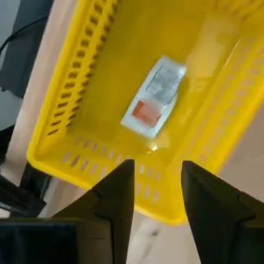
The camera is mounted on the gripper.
> Is the end yellow tray at (86, 80) sitting left or right of the fingertips?
Left
> how much further forward from the gripper tips to the end yellow tray at (86, 80)
Roughly is fine.
Around 3in
